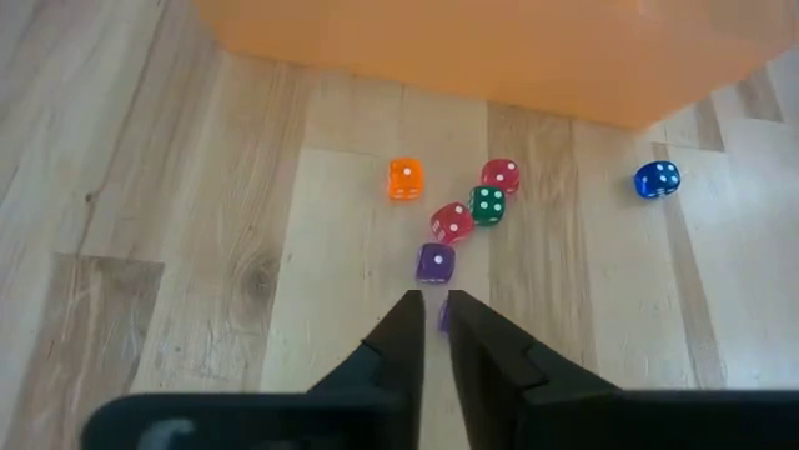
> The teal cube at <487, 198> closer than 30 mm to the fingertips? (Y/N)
N
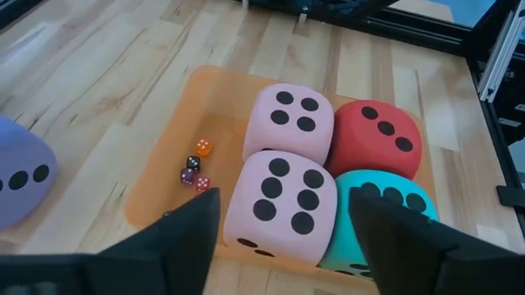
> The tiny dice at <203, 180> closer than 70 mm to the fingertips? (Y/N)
N
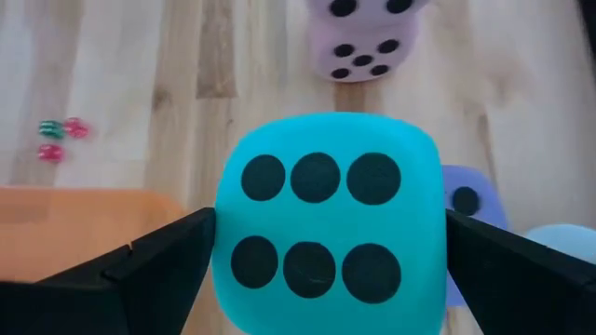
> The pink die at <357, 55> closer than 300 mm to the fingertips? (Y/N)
Y
